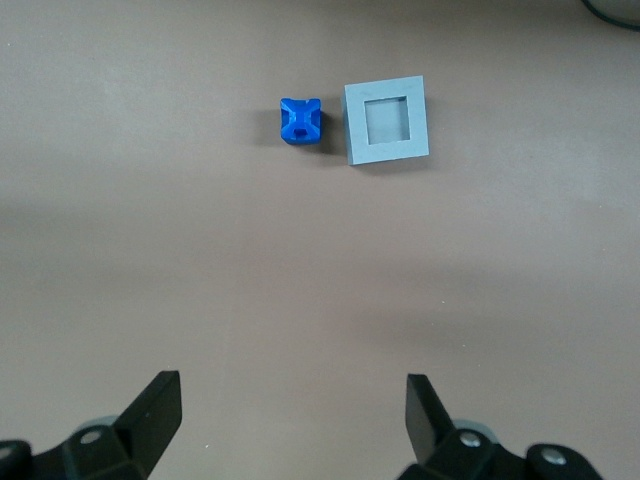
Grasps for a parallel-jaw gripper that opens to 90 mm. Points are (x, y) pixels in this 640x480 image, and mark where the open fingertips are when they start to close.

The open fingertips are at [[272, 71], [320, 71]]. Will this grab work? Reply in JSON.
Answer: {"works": false, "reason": "misses"}

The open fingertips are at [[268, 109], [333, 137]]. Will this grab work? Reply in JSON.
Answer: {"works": true}

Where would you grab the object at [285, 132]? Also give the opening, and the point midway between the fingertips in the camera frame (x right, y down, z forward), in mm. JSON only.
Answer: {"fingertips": [[274, 122], [328, 122]], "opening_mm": 66, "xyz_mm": [-28, -144, 468]}

